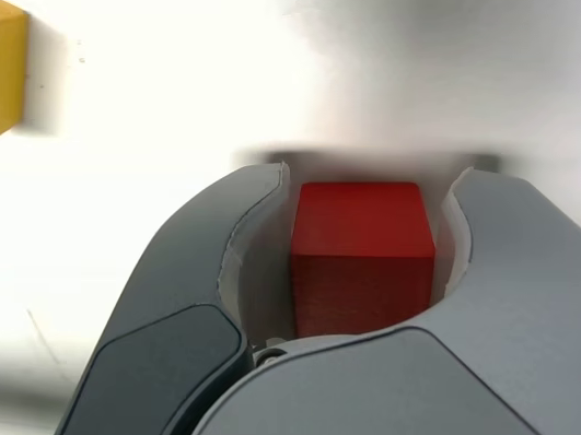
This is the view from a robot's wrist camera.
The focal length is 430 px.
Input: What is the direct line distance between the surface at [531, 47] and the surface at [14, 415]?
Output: approx. 34.7 centimetres
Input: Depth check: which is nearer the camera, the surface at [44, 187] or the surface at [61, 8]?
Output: the surface at [61, 8]
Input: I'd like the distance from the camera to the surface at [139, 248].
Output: approx. 18.1 centimetres
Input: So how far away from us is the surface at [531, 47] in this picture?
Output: approx. 11.8 centimetres
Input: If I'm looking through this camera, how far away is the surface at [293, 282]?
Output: approx. 12.0 centimetres
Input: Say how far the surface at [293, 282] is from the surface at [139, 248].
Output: approx. 8.9 centimetres
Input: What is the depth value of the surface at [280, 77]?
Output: approx. 13.1 centimetres
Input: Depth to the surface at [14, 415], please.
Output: approx. 28.1 centimetres
